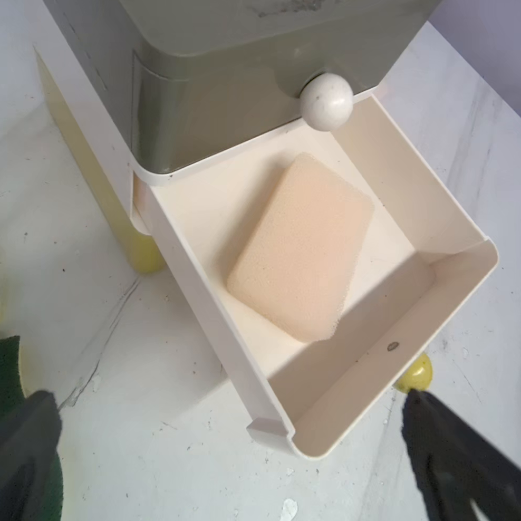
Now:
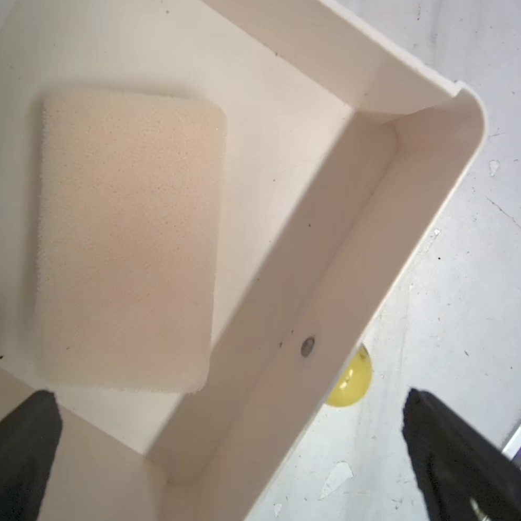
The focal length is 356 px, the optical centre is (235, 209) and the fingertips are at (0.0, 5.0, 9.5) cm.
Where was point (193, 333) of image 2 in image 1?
[332, 303]
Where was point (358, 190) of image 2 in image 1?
[413, 291]
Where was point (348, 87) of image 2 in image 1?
[418, 233]
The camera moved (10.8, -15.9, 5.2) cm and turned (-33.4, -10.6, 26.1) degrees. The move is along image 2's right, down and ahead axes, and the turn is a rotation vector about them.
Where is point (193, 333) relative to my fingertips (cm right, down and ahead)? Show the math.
In image 1: (332, 303)
Lens distortion: small
Without the rotation = (332, 303) rotated by (33.4, 10.6, -26.1) degrees = (401, 16)
Disparity in y = 16 − 333 = -317 px
Pixels from centre = 16 − 209 = -193 px
Depth = (focal length × move down − pixels from centre × move ahead) / disparity = (356 × (-15.9) − (-193) × 5.2) / (-317) = (-5660.4 − (-1003.6)) / (-317) = -4656.8 / (-317) = 14.7 cm
Right of the camera ≈ -1.7 cm
Down from the camera ≈ 4.8 cm
From the fingertips = (right, down, depth) − fingertips = (-1.7, 4.8, 14.7) − (0.0, 5.0, 9.5) = (-1.7, -0.2, 5.2) cm
Would the fingertips close on that exact spot? no
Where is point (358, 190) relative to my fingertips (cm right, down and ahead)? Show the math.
In image 1: (413, 291)
Lens distortion: small
Without the rotation = (413, 291) rotated by (33.4, 10.6, -26.1) degrees = (502, -53)
Disparity in y = -53 − 190 = -243 px
Pixels from centre = -53 − 209 = -262 px
Depth = (focal length × move down − pixels from centre × move ahead) / disparity = (356 × (-15.9) − (-262) × 5.2) / (-243) = (-5660.4 − (-1362.4)) / (-243) = -4298 / (-243) = 17.7 cm
Right of the camera = (x − centre x) × depth / focal length = (358 − 235) × 17.7 / 356 = 6.1 cm
Down from the camera = (y − centre y) × depth / focal length = (190 − 209) × 17.7 / 356 = -0.9 cm
From the fingertips = (right, down, depth) − fingertips = (6.1, -0.9, 17.7) − (0.0, 5.0, 9.5) = (6.1, -5.9, 8.2) cm
Would the fingertips close on that exact spot? no
